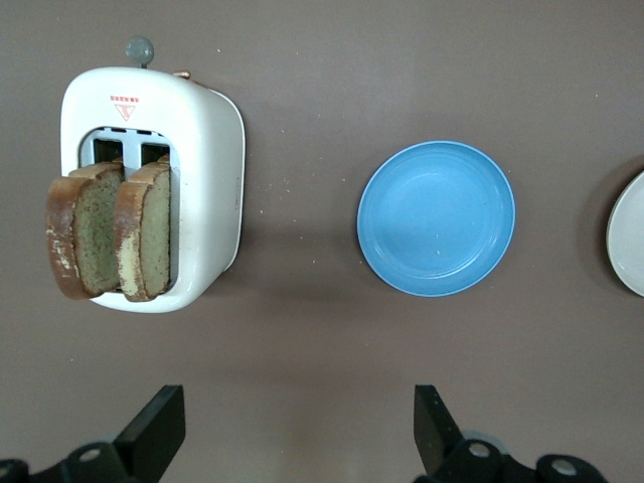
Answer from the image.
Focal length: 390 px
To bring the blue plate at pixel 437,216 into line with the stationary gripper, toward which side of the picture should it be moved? left
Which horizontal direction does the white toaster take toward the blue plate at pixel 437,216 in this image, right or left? right
